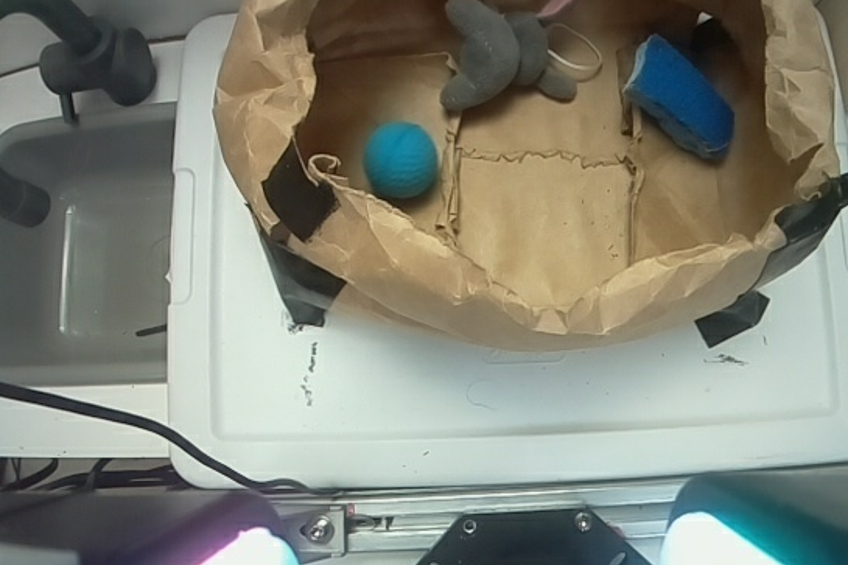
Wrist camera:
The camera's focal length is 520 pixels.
<question>The crumpled brown paper basin at (501, 312) stays put; if you carried the blue sponge at (682, 98) there, would you move it right or left across the image?</question>
<answer>left</answer>
<question>The grey plush bunny at (501, 47): which way does the blue sponge at (682, 98) have to move to get there, right or left?</question>
<answer>left</answer>
<question>With respect to the crumpled brown paper basin at (501, 312), does the blue sponge at (682, 98) appear down or up in the frame?</question>
<answer>up</answer>
<question>To be placed on the grey plush bunny at (501, 47), does the crumpled brown paper basin at (501, 312) have to go down or up in the frame?</question>
<answer>up</answer>
<question>Considering only width, is the blue sponge at (682, 98) too wide to pass between fingers opened to 1.9 centimetres? Reply YES or NO.</question>
<answer>YES</answer>
